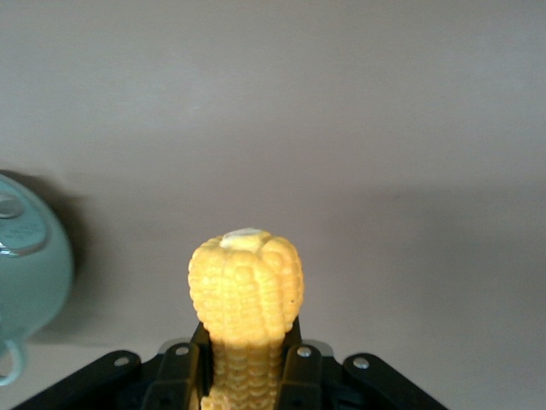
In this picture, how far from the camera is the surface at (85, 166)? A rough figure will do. 45cm.
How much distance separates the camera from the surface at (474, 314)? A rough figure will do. 44cm.
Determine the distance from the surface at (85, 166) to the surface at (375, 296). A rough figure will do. 43cm.
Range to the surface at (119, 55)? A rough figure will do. 41cm.
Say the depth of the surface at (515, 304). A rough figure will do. 44cm.
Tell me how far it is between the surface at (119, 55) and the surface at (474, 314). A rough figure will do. 58cm.
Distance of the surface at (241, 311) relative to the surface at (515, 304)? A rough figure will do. 47cm.
